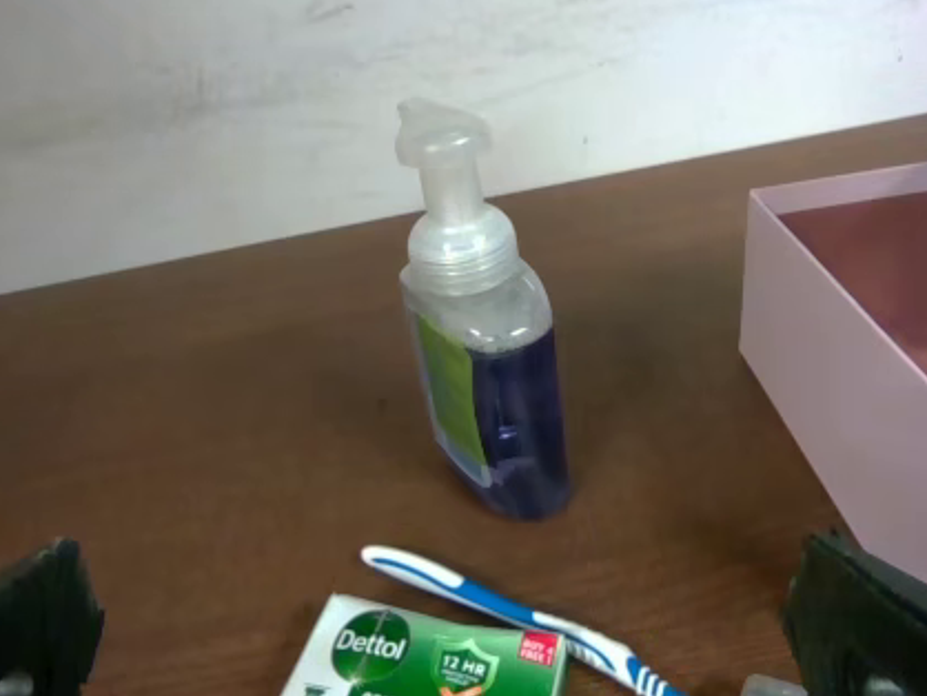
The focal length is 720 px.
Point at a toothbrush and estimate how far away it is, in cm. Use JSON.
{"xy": [398, 564], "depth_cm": 29.6}
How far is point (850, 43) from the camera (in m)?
0.58
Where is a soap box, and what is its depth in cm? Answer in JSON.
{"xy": [393, 663], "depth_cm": 23.5}
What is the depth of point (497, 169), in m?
0.62
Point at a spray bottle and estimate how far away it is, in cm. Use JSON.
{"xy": [473, 289], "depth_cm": 25.6}
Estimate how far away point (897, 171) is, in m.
0.33
